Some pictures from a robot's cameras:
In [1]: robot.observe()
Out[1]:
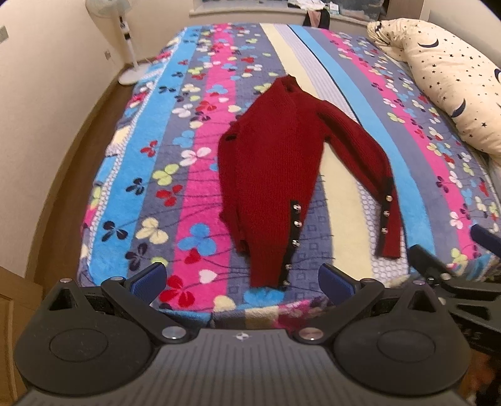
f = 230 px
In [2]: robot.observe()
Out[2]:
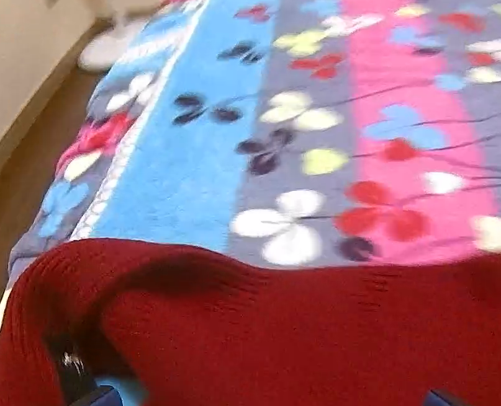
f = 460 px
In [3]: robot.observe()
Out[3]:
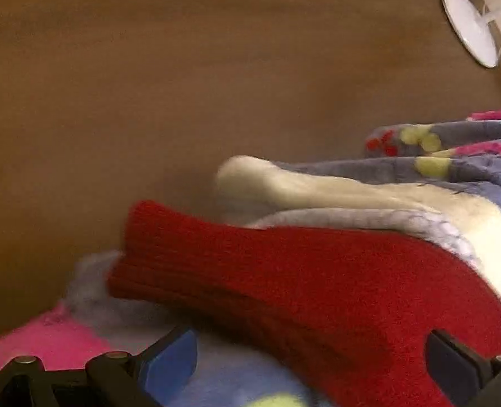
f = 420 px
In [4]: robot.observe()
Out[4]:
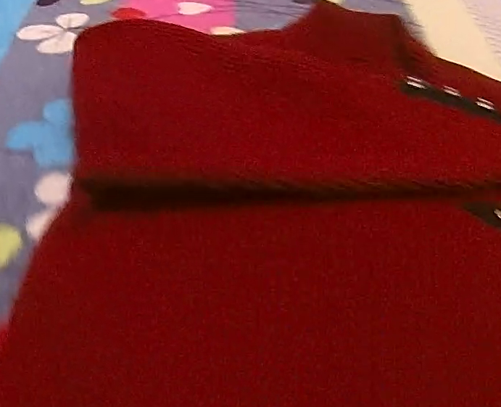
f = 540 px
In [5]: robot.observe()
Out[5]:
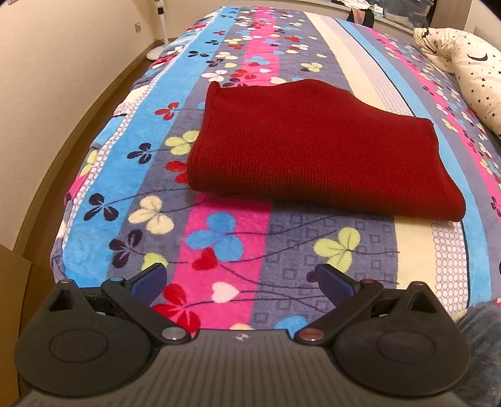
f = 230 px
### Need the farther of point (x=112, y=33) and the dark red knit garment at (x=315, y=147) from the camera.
It's point (x=112, y=33).

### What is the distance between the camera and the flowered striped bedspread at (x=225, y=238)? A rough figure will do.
That's 312 millimetres.

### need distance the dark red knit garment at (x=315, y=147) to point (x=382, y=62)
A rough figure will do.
It comes to 800 millimetres.

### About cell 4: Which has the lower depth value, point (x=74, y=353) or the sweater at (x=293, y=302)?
Point (x=74, y=353), by the look of it.

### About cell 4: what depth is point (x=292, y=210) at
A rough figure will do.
About 341 millimetres.

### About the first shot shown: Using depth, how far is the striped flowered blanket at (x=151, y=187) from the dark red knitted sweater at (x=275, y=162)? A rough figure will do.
295 millimetres or so.

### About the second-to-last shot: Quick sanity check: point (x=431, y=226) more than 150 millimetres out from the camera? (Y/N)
Y

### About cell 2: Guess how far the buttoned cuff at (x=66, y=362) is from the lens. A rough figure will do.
Looks like 234 millimetres.

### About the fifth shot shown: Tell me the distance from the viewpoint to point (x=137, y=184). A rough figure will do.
It's roughly 352 millimetres from the lens.

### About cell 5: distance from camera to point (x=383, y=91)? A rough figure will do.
The camera is 548 millimetres from point (x=383, y=91).

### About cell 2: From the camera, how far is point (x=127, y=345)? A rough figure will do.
225 millimetres, roughly.

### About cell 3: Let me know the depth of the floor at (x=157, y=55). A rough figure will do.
The camera is 713 millimetres from the floor at (x=157, y=55).

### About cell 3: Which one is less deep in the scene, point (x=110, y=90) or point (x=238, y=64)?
Should be point (x=110, y=90).

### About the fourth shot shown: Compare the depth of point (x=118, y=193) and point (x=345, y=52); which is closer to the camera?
Point (x=118, y=193) is closer.

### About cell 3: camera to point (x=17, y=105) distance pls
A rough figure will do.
It's roughly 563 millimetres from the lens.

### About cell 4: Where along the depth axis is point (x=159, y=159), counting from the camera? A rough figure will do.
About 329 millimetres from the camera.

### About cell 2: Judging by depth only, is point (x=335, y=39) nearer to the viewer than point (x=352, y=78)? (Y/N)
N

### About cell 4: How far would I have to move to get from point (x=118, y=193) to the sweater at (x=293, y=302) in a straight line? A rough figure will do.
My estimate is 126 millimetres.

